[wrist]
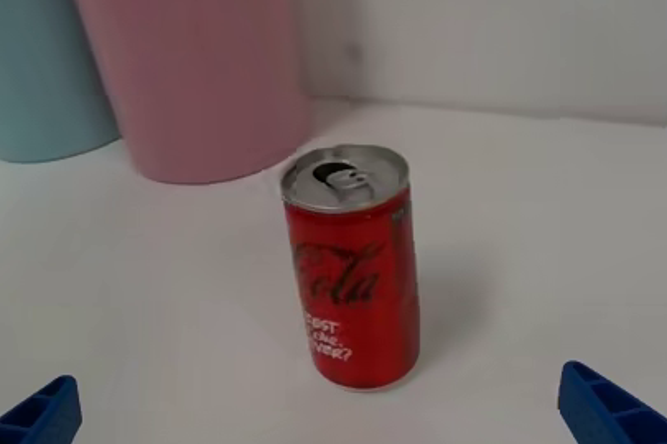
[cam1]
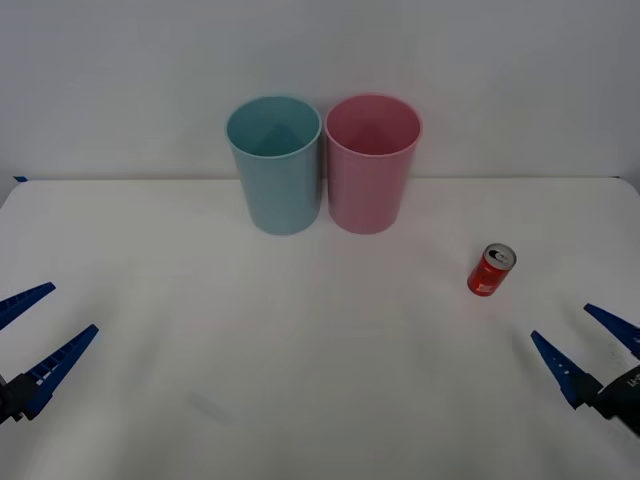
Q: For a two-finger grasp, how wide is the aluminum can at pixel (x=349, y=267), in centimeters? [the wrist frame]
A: About 5.0 cm, judging by the image.
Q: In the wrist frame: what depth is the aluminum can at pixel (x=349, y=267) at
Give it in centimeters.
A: It's about 25.6 cm away.
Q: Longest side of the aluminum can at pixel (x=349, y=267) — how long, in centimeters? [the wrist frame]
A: close to 11.0 cm
